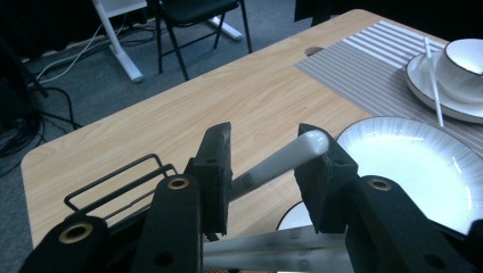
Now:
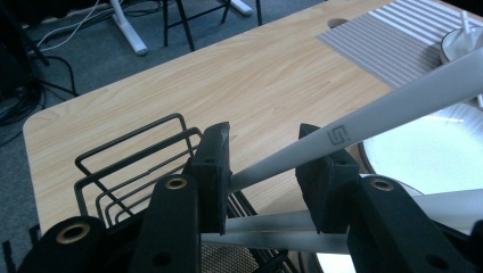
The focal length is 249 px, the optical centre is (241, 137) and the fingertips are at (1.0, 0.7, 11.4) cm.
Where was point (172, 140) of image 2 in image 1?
[153, 174]
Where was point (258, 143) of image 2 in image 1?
[239, 169]
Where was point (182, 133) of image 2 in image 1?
[158, 170]
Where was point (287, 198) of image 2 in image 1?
[267, 220]
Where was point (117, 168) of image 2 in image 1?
[103, 203]
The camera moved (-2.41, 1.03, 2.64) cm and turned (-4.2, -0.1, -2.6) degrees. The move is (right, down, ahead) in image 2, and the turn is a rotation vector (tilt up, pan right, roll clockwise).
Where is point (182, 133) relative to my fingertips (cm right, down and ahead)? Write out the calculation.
In image 1: (158, 170)
Lens distortion: small
Without the rotation = (158, 170) rotated by (4.2, 0.1, 2.6) degrees = (158, 148)
Shift in x = 158 - 182 = -24 px
Pixels from centre = 158 - 241 = -83 px
Depth = (focal length × move right - pixels from centre × move ahead) / shift = (249 × (-2.41) - (-83) × 2.64) / (-24) = (-600.09 - (-219.12)) / (-24) = -380.97 / (-24) = 15.9 cm
Right of the camera = (x - centre x) × depth / focal length = (182 - 241) × 15.9 / 249 = -3.8 cm
Down from the camera = (y - centre y) × depth / focal length = (133 - 137) × 15.9 / 249 = -0.3 cm
From the fingertips = (right, down, depth) - fingertips = (-3.8, -0.3, 15.9) - (1.0, 0.7, 11.4) = (-4.8, -1.0, 4.5) cm
Between the fingers? no
